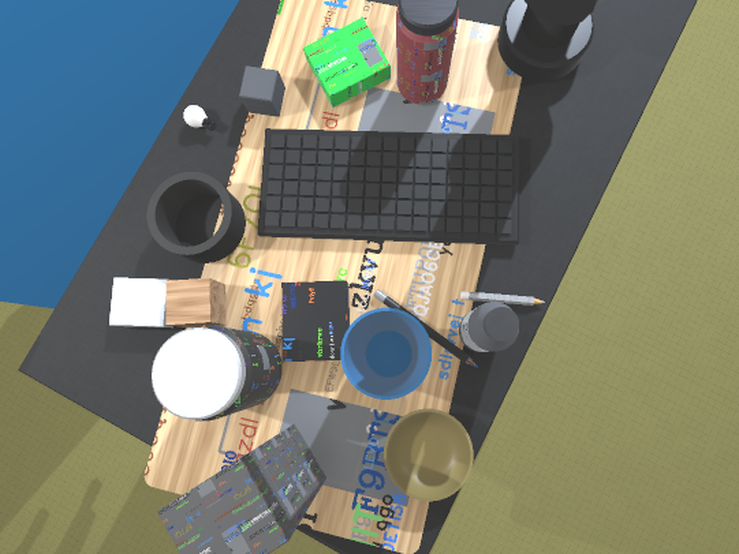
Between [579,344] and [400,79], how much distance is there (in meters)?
1.126

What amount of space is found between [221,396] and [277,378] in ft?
0.393

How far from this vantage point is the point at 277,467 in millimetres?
412

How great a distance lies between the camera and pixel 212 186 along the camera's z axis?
1.768ft

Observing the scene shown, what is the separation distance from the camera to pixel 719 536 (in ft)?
4.275

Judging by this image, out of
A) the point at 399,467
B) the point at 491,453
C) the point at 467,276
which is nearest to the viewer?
the point at 399,467

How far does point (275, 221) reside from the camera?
560mm

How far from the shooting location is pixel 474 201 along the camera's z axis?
1.813 feet

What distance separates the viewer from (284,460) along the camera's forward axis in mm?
437

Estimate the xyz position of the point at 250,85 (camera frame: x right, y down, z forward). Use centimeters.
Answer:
(-13.6, -22.0, 56.6)

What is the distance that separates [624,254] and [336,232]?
1213 mm

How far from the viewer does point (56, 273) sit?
36.32 inches

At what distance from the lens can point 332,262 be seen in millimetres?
566

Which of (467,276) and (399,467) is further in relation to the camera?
(467,276)

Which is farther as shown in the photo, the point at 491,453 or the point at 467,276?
the point at 491,453

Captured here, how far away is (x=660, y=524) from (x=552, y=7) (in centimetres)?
143.8

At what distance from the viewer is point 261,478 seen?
0.368 meters

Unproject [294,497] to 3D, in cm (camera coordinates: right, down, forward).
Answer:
(-6.4, 18.8, 40.5)

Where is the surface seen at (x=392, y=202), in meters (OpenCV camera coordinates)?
(0.027, -0.085, 0.555)

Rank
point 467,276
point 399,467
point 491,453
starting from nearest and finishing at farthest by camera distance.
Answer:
1. point 399,467
2. point 467,276
3. point 491,453

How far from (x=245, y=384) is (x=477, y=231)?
299mm

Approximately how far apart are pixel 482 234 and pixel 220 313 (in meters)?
0.310
